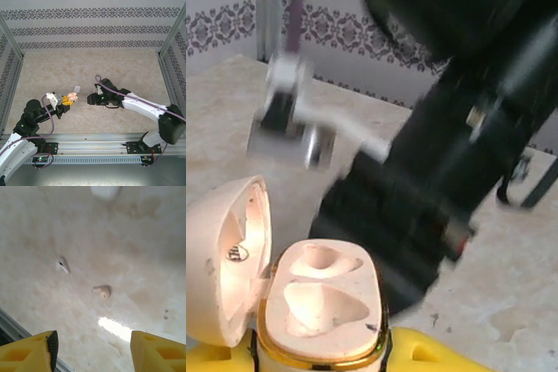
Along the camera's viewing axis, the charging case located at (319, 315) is 0.087 meters out.
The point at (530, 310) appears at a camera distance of 0.466 meters.
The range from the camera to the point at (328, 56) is 0.924 meters.
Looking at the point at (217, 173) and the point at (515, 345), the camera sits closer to the point at (515, 345).
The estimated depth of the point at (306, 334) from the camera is 0.080 meters.
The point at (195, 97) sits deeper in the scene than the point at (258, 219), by 0.645 meters.
